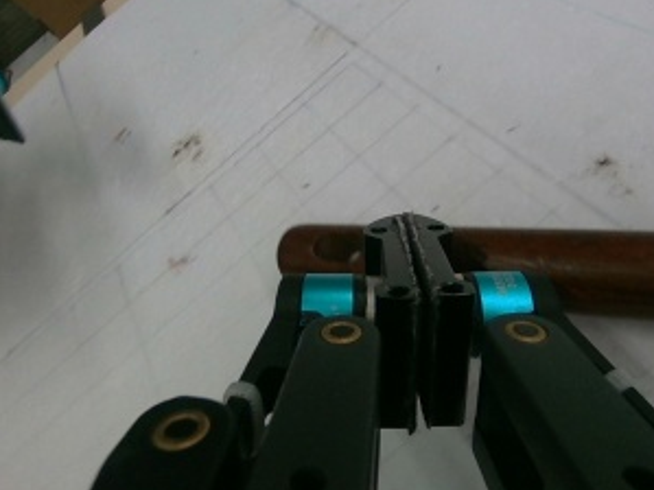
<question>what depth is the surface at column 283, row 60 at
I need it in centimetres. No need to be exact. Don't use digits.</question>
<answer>Twenty centimetres</answer>
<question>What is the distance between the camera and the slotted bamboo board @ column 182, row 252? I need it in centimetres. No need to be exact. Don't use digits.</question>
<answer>Not in this picture</answer>
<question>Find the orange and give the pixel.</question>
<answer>Not in frame</answer>
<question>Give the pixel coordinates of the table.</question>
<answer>column 547, row 84</answer>
